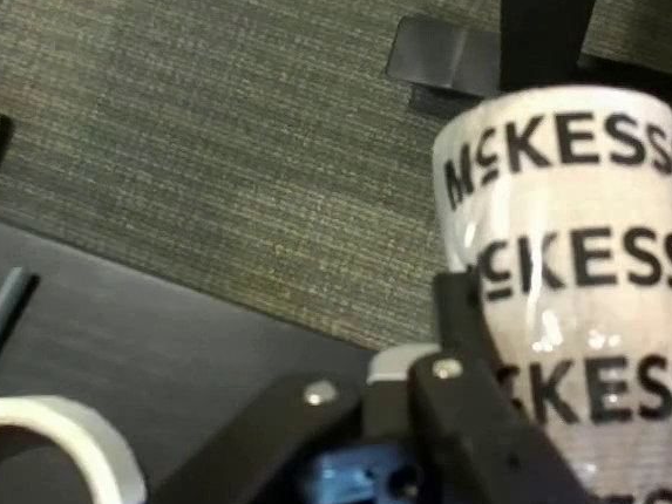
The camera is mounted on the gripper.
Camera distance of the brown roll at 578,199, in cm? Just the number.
14.7

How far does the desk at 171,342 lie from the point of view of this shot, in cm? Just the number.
37.1

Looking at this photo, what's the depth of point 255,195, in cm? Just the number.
114.4

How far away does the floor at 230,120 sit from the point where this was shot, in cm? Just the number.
116.6

